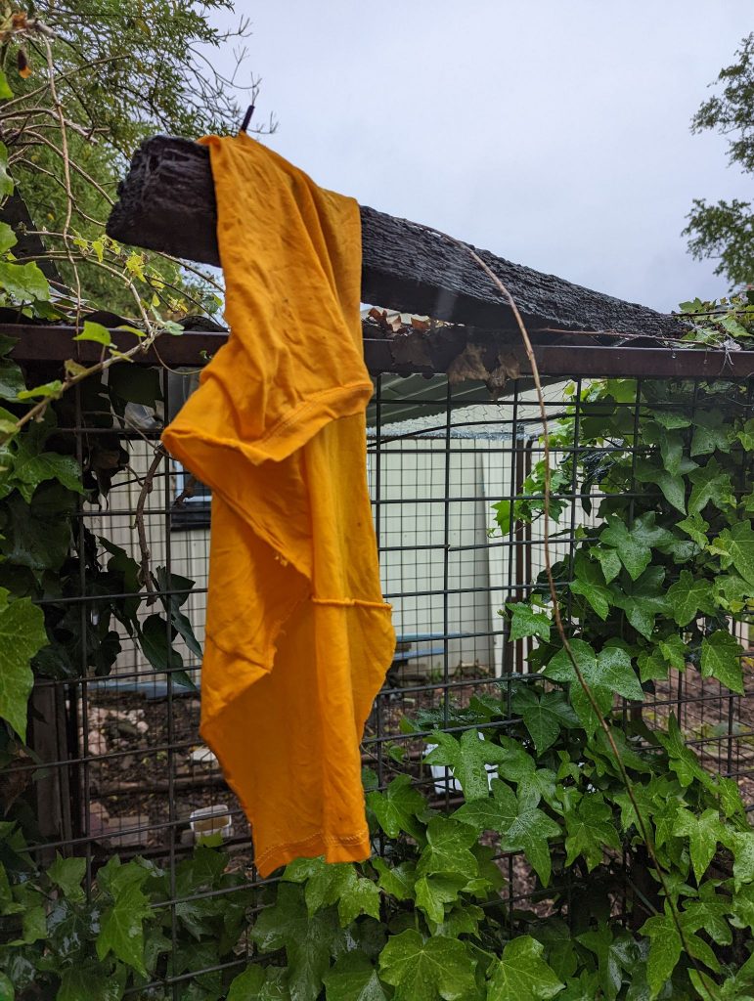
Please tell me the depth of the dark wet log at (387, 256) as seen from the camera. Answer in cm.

68.0 cm

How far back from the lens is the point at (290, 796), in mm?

633 mm

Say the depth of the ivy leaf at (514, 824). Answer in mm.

792 mm

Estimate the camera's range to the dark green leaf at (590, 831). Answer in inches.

31.9 in

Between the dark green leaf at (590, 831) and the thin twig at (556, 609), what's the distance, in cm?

25.2 cm

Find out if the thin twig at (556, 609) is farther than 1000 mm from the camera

no

